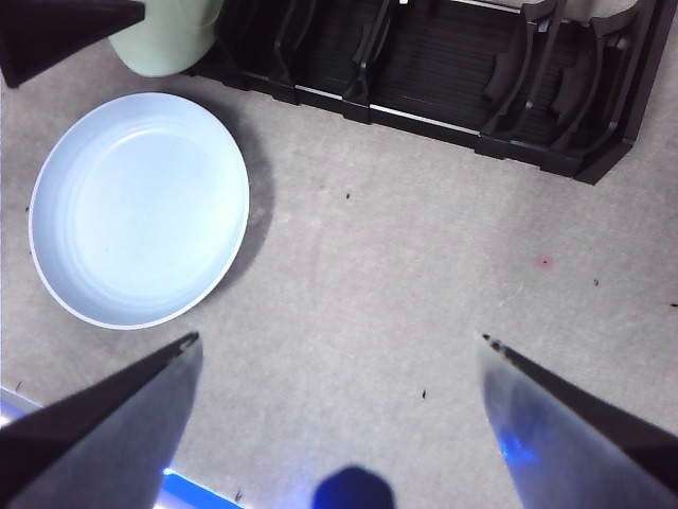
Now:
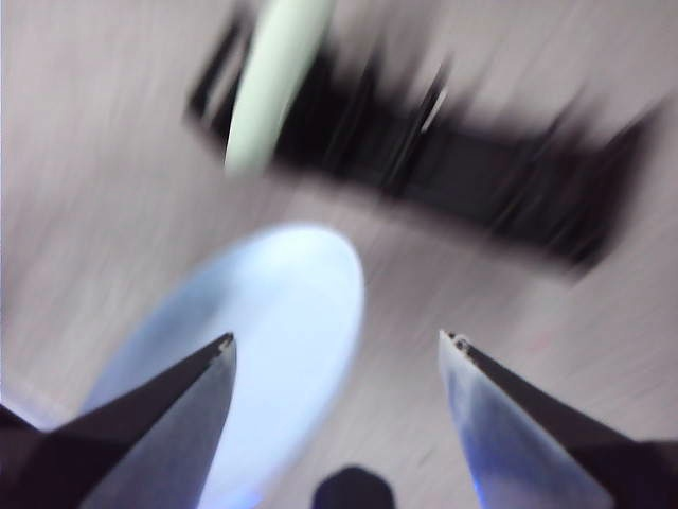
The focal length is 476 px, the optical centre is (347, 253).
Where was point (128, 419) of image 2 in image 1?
on the gripper
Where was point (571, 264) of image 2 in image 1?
[578, 169]
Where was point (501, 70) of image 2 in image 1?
out of view
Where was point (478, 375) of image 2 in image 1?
on the gripper
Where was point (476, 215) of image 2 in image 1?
[462, 123]
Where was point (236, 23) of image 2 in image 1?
out of view
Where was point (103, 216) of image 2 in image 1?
[17, 155]
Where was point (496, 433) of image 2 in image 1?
on the gripper
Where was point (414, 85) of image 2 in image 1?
out of view
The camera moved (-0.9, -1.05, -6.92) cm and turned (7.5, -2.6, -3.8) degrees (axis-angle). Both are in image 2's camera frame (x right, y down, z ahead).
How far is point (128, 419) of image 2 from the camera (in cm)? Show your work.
In image 1: it moves with the camera, so can't triangulate
Depth by eye ≈ 8.3 cm
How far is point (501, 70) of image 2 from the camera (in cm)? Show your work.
In image 1: out of view, so can't triangulate
Depth by eye ≈ 49.5 cm
